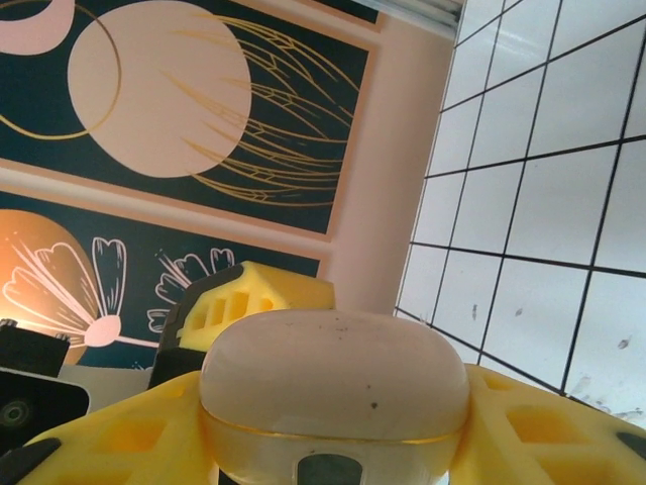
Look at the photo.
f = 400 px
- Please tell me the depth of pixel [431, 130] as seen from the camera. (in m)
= 0.649
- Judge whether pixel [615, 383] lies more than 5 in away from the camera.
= Yes
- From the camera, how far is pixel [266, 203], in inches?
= 24.8
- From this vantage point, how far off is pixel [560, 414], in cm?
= 6.8
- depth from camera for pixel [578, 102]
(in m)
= 0.352
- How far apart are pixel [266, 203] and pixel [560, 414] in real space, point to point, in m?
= 0.583
